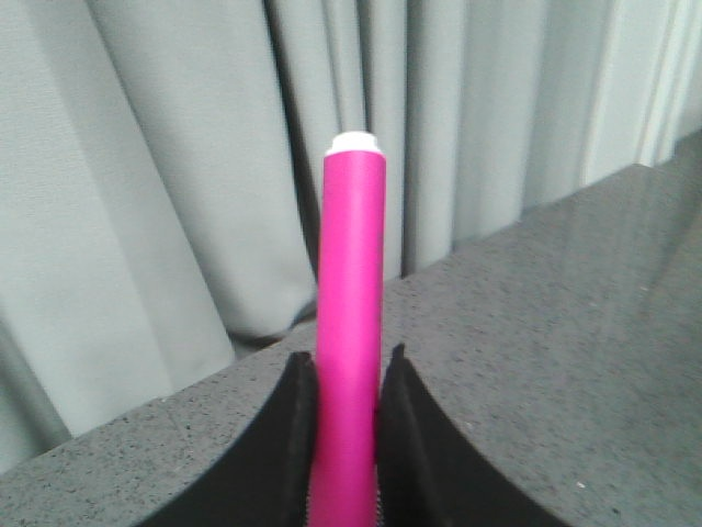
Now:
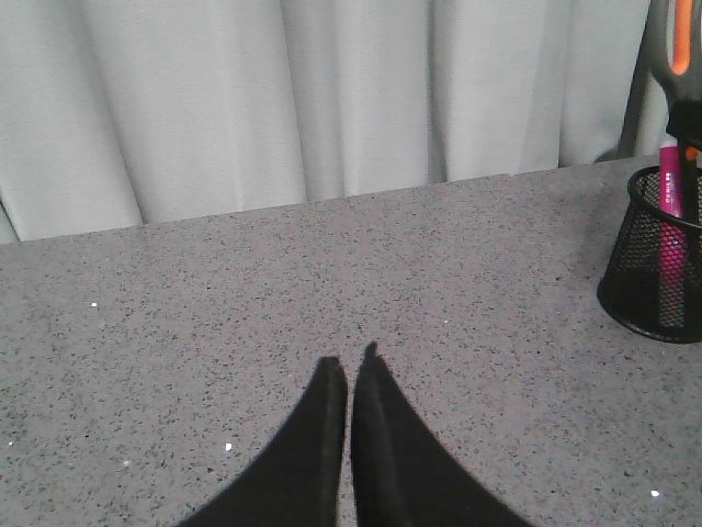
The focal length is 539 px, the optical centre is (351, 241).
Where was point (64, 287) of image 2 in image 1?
out of view
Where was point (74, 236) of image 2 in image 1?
out of view
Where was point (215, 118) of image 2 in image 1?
out of view
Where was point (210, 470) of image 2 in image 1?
out of view
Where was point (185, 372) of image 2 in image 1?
out of view
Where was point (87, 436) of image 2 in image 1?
out of view
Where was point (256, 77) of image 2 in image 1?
out of view
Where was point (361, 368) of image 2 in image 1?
on the gripper
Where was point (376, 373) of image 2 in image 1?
on the gripper
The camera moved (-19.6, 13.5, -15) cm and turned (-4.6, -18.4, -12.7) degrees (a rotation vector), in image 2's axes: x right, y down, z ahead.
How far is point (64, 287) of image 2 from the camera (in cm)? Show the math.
Match in image 1: out of view, so can't triangulate
Depth by eye: about 43.4 cm
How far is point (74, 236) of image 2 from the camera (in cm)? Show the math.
Match in image 1: out of view, so can't triangulate
Depth by eye: about 49.2 cm
